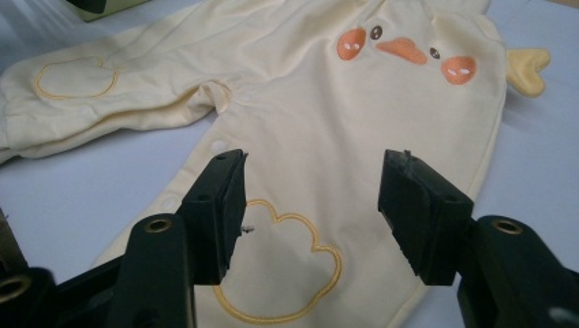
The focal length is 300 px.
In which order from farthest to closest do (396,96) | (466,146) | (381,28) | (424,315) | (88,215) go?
(381,28) > (396,96) > (466,146) > (88,215) > (424,315)

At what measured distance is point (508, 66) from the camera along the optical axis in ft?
0.678

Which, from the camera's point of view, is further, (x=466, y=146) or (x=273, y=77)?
(x=273, y=77)

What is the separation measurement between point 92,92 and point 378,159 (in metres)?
0.229

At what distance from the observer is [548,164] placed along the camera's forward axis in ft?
0.599

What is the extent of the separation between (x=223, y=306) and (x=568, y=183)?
8.02 inches

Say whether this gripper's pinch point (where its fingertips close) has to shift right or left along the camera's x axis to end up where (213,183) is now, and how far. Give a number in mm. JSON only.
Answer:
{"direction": "left", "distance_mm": 29}

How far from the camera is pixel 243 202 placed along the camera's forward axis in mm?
105

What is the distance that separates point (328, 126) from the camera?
0.681 ft

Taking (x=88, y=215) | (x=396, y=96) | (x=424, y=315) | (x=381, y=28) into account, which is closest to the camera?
(x=424, y=315)

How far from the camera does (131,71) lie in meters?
0.250

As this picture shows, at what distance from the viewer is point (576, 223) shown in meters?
0.157

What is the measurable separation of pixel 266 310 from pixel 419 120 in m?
0.161

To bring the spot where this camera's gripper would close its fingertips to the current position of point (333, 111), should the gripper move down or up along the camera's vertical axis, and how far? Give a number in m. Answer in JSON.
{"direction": "up", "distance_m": 0.045}

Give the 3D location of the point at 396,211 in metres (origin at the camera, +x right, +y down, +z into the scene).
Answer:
(0.034, 0.015, 0.093)

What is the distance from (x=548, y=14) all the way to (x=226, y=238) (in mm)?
403

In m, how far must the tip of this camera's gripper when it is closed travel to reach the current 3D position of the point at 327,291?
0.056

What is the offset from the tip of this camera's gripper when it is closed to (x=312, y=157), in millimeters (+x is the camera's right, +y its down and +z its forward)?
(6, -10, 77)

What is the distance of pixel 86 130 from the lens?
20.5 cm

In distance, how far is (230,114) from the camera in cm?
20.3

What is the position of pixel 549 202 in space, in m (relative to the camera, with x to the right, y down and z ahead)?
(0.146, 0.022, 0.165)

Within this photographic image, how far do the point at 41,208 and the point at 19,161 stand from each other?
0.164ft

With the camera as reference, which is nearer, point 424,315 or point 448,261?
point 448,261

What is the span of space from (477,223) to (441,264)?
0.015m

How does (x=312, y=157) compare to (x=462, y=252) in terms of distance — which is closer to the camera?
(x=462, y=252)

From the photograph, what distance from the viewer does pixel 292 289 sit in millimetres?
134

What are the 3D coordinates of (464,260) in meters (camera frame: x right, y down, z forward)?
(0.043, 0.024, 0.072)
